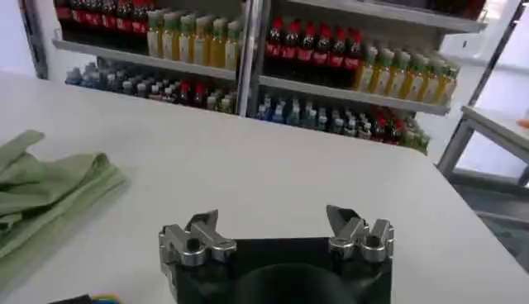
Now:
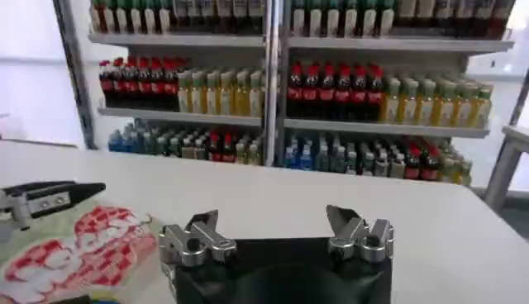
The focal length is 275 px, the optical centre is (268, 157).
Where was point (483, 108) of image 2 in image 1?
[449, 87]
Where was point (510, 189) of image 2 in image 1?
[456, 166]
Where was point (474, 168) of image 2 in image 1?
[430, 143]
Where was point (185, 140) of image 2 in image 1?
[153, 88]
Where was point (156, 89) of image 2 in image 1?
[122, 26]
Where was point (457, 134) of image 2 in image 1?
[422, 109]
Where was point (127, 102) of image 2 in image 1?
[88, 36]
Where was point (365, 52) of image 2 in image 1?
[347, 15]
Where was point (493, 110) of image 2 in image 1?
[456, 90]
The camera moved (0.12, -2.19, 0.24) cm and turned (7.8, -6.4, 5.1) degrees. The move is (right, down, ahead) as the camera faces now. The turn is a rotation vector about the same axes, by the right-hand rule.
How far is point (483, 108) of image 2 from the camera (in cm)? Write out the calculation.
Same point in image 1: (449, 87)
Lens distortion: small
Corrected for the turn = (449, 87) rotated by (-7.8, 6.4, -5.1) degrees = (484, 104)
Disparity in y = 104 - 108 = -4 px, too small to triangulate
Estimated depth ~ 115.7 cm
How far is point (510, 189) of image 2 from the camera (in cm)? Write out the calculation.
Same point in image 1: (456, 166)
Lens distortion: small
Corrected for the turn = (456, 166) rotated by (-7.8, 6.4, -5.1) degrees = (509, 186)
Disparity in y = 186 - 189 = -3 px, too small to triangulate
Estimated depth ~ 193.1 cm
